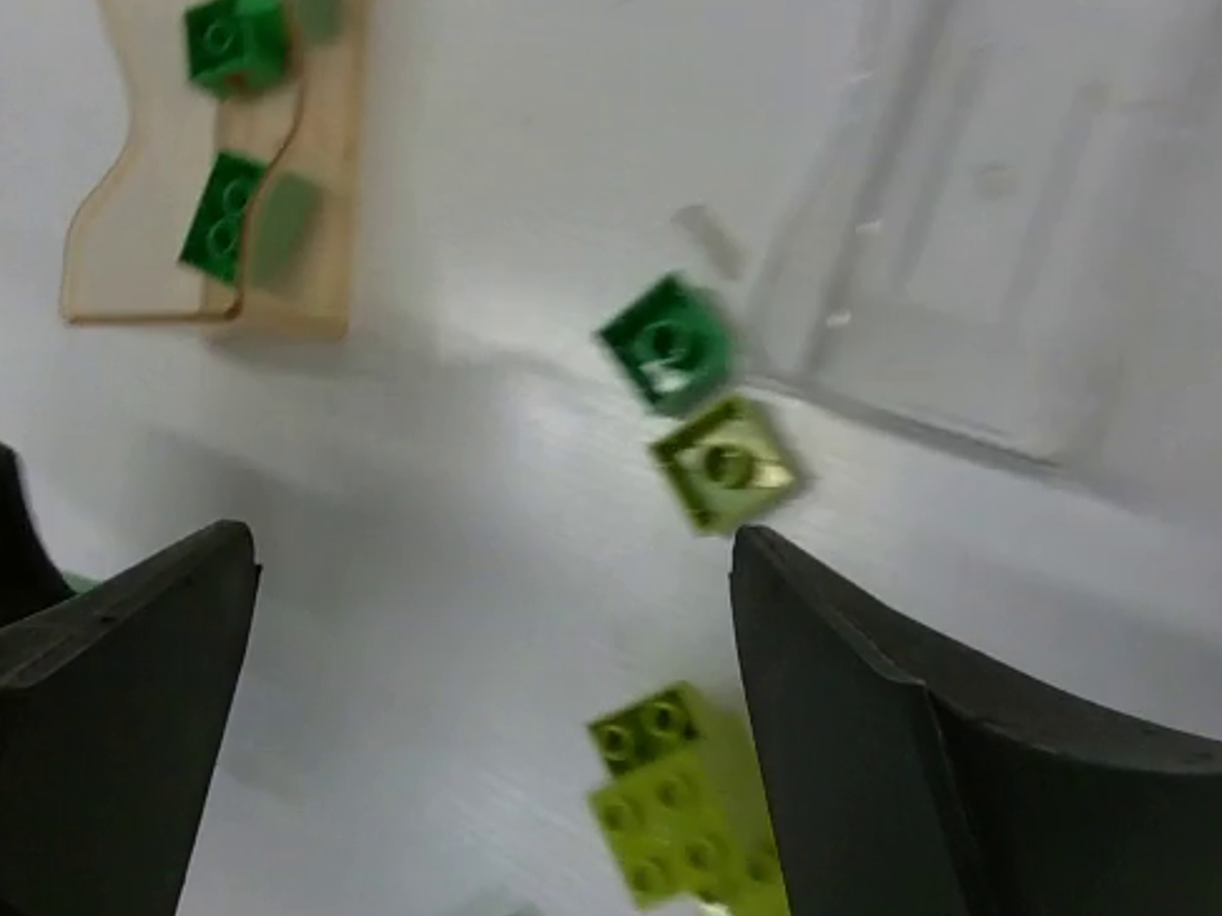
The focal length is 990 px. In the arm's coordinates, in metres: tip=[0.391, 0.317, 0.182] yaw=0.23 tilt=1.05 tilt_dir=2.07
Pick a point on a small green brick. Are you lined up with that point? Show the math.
Small green brick: at (723, 465)
Where the gripper would land, going straight down: (744, 544)
Error right in the image ≈ -0.002 m
Error up in the image ≈ 0.023 m
Image right, in the arm's axes = (cos(yaw), sin(yaw)) = (cos(0.23), sin(0.23)) = (0.974, 0.228)
Image up, in the arm's axes = (-sin(yaw), cos(yaw)) = (-0.228, 0.974)
Move = error right × image right + error up × image up = -0.002 × (0.974, 0.228) + 0.023 × (-0.228, 0.974) = (-0.007, 0.022) m
Goal = tip + move = (0.391, 0.317) + (-0.007, 0.022) = (0.384, 0.339) m
Distance to move = √((-0.007)² + 0.022²) = 0.023 m
Lined up (within 0.02 m)? 0.023 ≥ 0.02, so no
